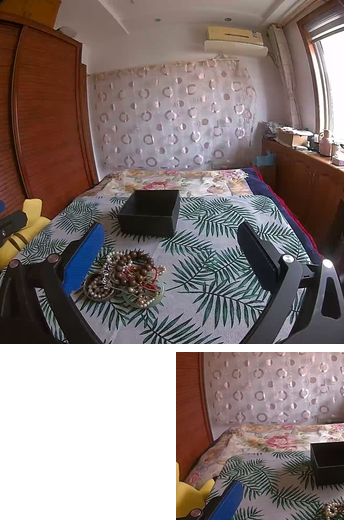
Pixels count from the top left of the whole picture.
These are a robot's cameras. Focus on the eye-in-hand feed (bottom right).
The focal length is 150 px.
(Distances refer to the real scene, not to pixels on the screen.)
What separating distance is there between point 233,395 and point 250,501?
207.6 cm

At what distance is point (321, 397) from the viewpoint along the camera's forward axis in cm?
207.1

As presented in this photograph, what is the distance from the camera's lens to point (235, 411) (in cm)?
231.5

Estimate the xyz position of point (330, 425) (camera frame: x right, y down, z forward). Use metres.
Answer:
(0.737, -0.113, 1.480)

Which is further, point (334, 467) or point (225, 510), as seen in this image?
point (334, 467)

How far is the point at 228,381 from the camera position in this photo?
2.160 m

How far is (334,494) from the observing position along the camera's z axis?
0.986 ft

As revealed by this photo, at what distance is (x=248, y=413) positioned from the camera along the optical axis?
2301 mm

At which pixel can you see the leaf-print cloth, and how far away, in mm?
[265,519], 281 mm

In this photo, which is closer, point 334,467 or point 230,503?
point 230,503

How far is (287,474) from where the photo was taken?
1.334ft

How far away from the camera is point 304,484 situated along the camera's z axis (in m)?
0.355

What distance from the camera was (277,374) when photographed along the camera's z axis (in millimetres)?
2040

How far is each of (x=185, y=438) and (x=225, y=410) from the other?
135.3 cm

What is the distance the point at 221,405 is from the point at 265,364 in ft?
2.961

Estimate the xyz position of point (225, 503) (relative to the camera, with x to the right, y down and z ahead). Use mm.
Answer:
(-25, 43, 91)

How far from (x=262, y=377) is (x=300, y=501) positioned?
2.031 meters

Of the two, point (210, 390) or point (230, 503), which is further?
point (210, 390)
